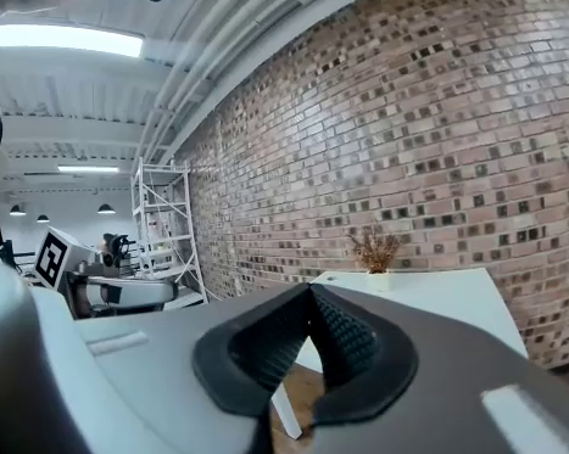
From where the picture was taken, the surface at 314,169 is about 101.5 centimetres away.
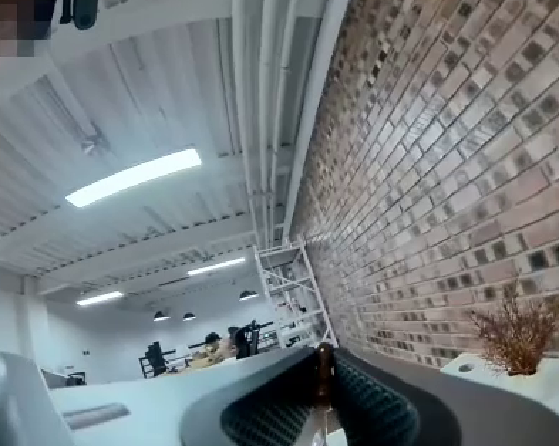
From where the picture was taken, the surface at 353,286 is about 150.0 centimetres away.
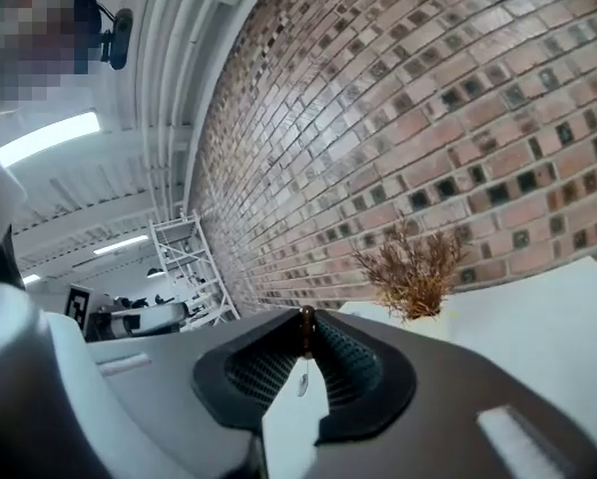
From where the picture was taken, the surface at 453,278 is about 37.0 centimetres away.
